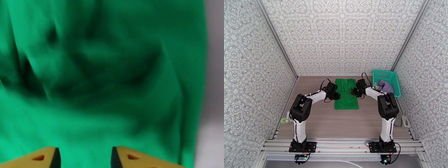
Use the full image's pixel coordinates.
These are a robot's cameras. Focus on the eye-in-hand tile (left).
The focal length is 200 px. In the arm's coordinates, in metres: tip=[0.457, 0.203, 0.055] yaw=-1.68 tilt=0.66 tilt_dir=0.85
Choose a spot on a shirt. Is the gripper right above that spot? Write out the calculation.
Shirt: pixel (90, 51)
Where the gripper would land: (117, 133)
Gap right in the picture ~ -0.018 m
Gap up in the picture ~ 0.048 m
Picture right, in the arm's axes = (cos(yaw), sin(yaw)) = (cos(-1.68), sin(-1.68)) = (-0.109, -0.994)
Picture up, in the arm's axes = (-sin(yaw), cos(yaw)) = (0.994, -0.109)
Move = gap right * picture right + gap up * picture up = -0.018 * (-0.109, -0.994) + 0.048 * (0.994, -0.109) = (0.050, 0.013) m
Goal = tip + move = (0.457, 0.203) + (0.050, 0.013) = (0.507, 0.216) m
Length of the move = sqrt(0.050**2 + 0.013**2) = 0.052 m
Lined up (within 0.02 m)? 0.052 >= 0.02, so no
